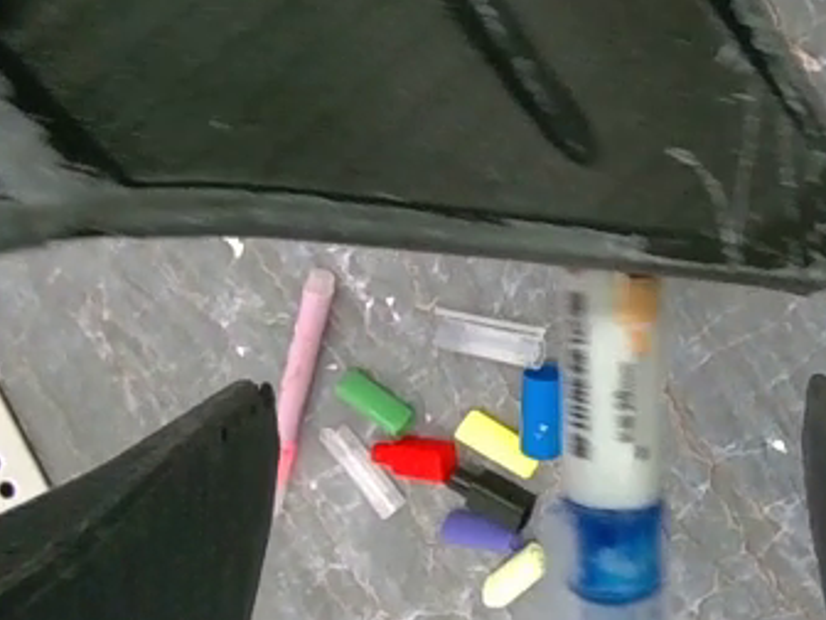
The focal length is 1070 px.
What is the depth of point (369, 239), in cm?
9.6
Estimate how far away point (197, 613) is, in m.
0.114
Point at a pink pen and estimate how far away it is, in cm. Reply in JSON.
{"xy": [320, 286], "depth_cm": 41.1}
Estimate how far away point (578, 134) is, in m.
0.102
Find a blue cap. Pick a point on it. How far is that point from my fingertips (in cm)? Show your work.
Where the fingertips would meet: pixel (536, 399), depth ≈ 14.9 cm
Blue cap: pixel (529, 424), depth ≈ 37.6 cm
Ahead = object depth − fingertip depth = 37.6 − 14.9 = 22.7 cm
Right of the fingertips ≈ -0.5 cm
Down from the fingertips ≈ 3.7 cm
Total distance = √(ahead² + right² + down²) = √(22.7² + (-0.5)² + 3.7²) = 23.0 cm
